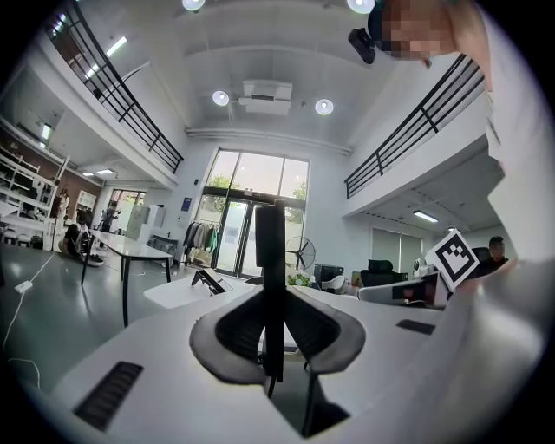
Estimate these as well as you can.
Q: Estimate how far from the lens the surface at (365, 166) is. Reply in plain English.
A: Approximately 3.2 m.
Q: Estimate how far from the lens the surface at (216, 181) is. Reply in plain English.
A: Approximately 4.3 m.
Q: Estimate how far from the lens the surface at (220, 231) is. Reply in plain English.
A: Approximately 3.9 m.
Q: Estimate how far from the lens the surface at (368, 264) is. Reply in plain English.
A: Approximately 1.4 m.
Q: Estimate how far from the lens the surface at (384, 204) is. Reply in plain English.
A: Approximately 3.0 m.
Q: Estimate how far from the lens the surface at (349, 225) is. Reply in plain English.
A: Approximately 3.8 m.
